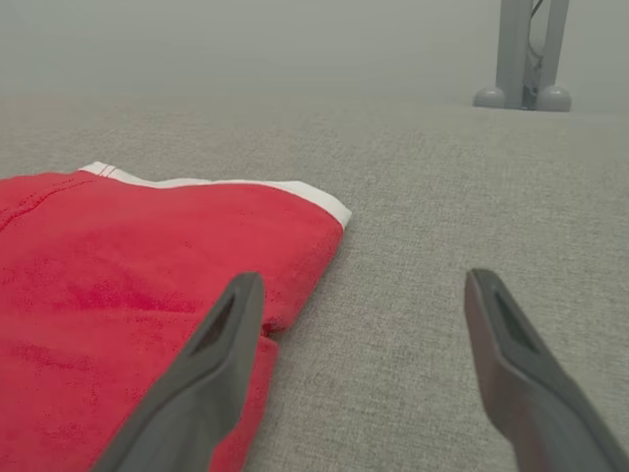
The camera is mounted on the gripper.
1. What's the range from the camera to the surface at (95, 279)?
7.6 inches
2. Work out how far the surface at (121, 268) is from the camera's viewpoint.
7.6 inches
3. need distance the surface at (564, 218) to the surface at (585, 296)
2.1 inches
4. Give me the depth of the surface at (397, 351).
7.8 inches
